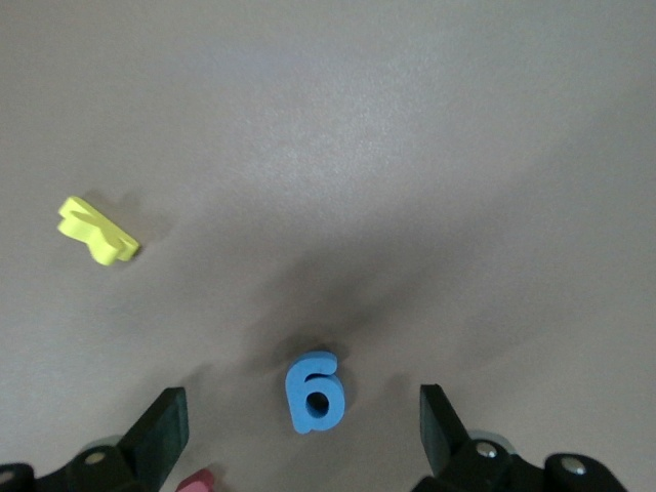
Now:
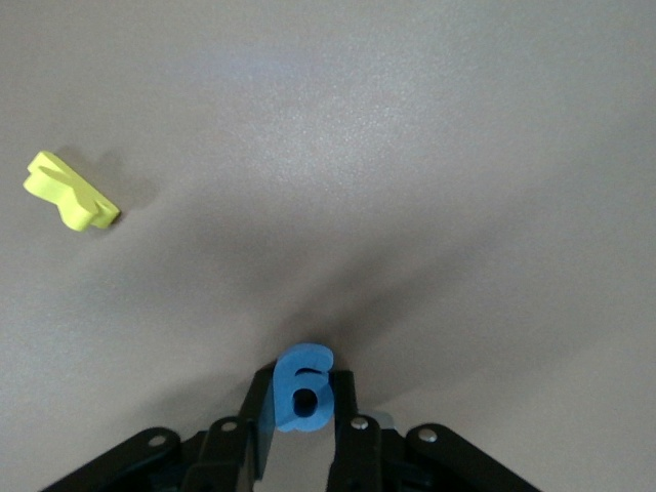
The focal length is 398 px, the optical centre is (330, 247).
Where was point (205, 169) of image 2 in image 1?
[213, 203]
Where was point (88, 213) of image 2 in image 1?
[114, 249]
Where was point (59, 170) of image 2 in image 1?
[87, 213]
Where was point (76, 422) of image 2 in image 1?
[108, 437]
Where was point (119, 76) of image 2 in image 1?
[134, 127]
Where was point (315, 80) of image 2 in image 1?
[304, 120]
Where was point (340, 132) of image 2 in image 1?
[330, 163]
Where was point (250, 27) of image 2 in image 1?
[246, 78]
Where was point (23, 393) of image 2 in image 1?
[59, 413]
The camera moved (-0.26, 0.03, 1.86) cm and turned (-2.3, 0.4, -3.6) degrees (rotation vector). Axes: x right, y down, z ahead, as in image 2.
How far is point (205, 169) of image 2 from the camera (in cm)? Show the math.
Match in image 1: (213, 203)
Lens distortion: small
Without the rotation = (213, 203) rotated by (2.3, -0.4, 3.6) degrees = (213, 179)
Shift in y = 179 − 169 = 10 px
Pixels from centre = 179 − 247 = -68 px
Depth = (focal length × move down − pixels from centre × move ahead) / shift = (398 × 0.03 − (-68) × 1.86) / 10 = (11.94 − (-126.48)) / 10 = 138.42 / 10 = 13.8 cm
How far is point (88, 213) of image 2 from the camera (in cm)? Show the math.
Match in image 1: (114, 249)
Lens distortion: small
Without the rotation = (114, 249) rotated by (2.3, -0.4, 3.6) degrees = (111, 219)
Shift in x = 111 − 88 = 23 px
Pixels from centre = 111 − 330 = -219 px
Depth = (focal length × move right − pixels from centre × move ahead) / shift = (398 × (-0.26) − (-219) × 1.86) / 23 = (-103.48 − (-407.34)) / 23 = 303.86 / 23 = 13.2 cm
